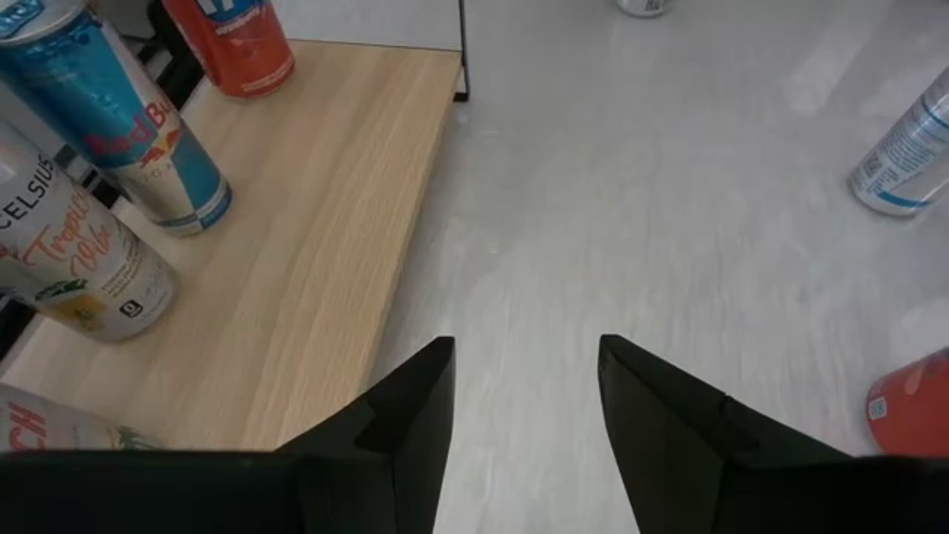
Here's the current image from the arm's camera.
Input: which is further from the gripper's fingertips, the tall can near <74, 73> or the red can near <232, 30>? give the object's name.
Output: red can
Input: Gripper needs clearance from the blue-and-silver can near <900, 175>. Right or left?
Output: left
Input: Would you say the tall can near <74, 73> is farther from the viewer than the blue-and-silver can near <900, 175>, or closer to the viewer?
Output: closer
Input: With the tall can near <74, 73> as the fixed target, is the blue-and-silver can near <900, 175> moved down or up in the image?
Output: up
